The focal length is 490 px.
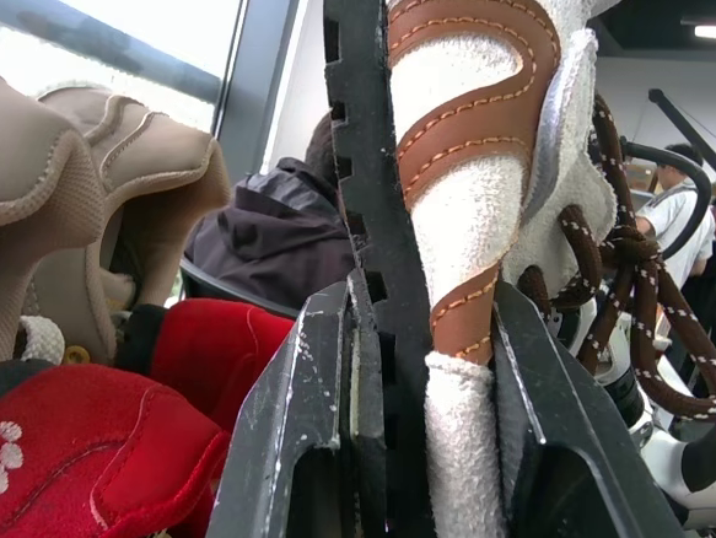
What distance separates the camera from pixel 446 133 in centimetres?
8.0

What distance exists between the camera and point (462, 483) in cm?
6.5

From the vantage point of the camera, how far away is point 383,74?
85mm

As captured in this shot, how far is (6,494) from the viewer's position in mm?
101

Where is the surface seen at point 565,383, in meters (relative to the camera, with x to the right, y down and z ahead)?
(0.028, 0.015, 0.064)

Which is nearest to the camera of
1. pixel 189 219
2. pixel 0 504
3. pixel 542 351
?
pixel 542 351

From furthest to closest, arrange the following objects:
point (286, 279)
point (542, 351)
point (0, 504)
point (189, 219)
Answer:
1. point (286, 279)
2. point (189, 219)
3. point (0, 504)
4. point (542, 351)

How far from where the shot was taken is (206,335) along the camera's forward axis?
17.8cm

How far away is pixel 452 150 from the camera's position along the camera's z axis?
7.9cm

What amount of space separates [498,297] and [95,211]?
0.328 feet

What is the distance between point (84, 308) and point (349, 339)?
124mm

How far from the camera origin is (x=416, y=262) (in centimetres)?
7.9

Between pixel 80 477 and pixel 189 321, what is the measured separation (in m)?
0.081

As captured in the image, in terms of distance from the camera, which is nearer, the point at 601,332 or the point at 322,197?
the point at 601,332

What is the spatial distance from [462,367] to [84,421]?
9.1 cm

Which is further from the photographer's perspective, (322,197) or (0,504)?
(322,197)

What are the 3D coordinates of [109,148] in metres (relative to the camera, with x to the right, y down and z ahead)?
(-0.090, -0.044, 0.176)

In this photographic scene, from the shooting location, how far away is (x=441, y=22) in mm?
84

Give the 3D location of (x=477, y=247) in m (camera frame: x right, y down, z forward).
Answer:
(0.018, -0.003, 0.074)

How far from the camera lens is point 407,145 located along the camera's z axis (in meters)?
0.082

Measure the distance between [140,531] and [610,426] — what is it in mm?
96

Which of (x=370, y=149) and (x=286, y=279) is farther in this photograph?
(x=286, y=279)

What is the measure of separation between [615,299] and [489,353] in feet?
0.195
